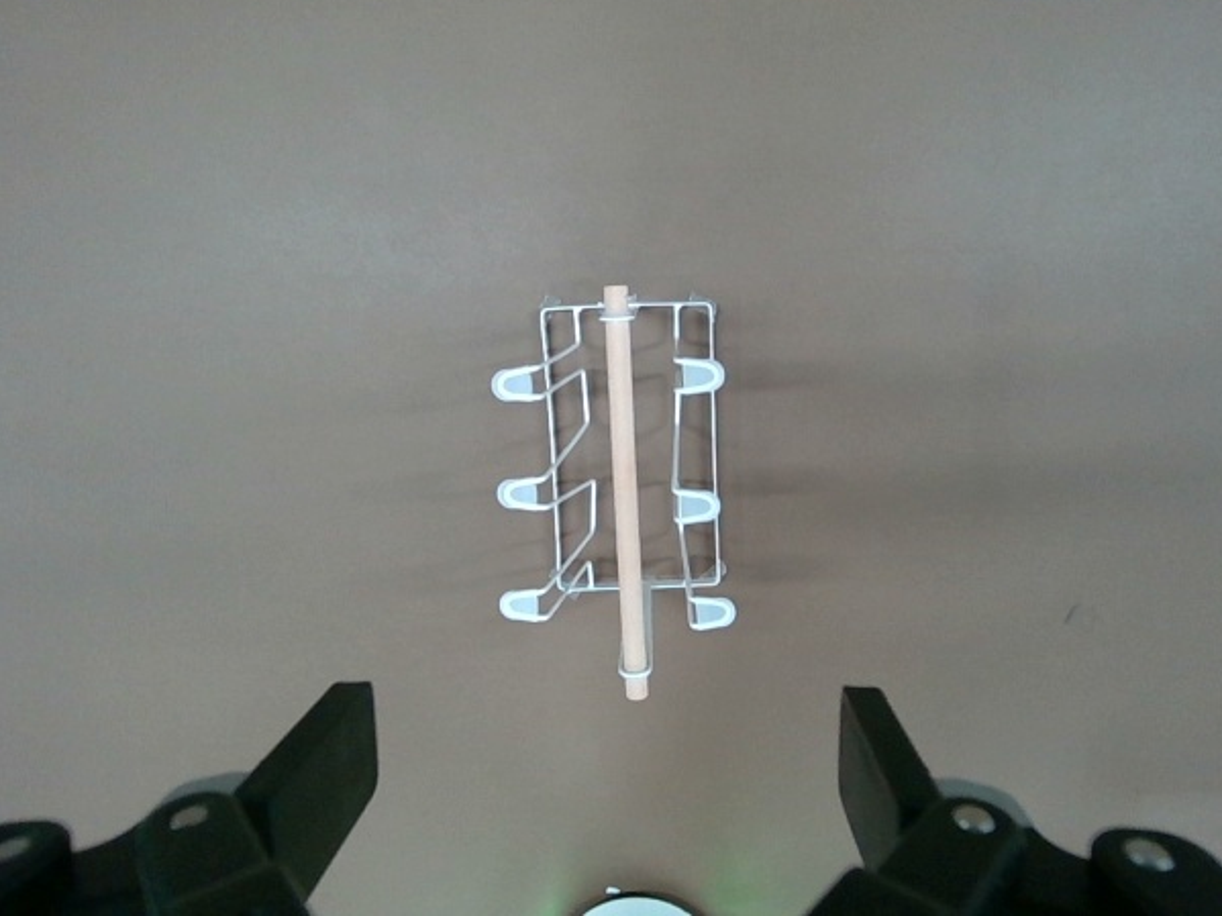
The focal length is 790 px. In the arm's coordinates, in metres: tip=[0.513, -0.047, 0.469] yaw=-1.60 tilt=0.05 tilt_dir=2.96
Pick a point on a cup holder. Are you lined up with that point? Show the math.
Cup holder: at (696, 376)
Going straight down, the gripper lands at: (649, 432)
Gap right in the image ≈ 0.034 m
Gap up in the image ≈ 0.050 m
Image right, in the arm's axes = (cos(yaw), sin(yaw)) = (cos(-1.60), sin(-1.60)) = (-0.029, -1.000)
Image up, in the arm's axes = (-sin(yaw), cos(yaw)) = (1.000, -0.029)
Move = gap right · image right + gap up · image up = 0.034 · (-0.029, -1.000) + 0.050 · (1.000, -0.029) = (0.049, -0.035) m
Goal = tip + move = (0.513, -0.047) + (0.049, -0.035) = (0.562, -0.082) m
Distance to move = √(0.049² + (-0.035)²) = 0.060 m
Lined up (within 0.02 m)? 0.060 ≥ 0.02, so no
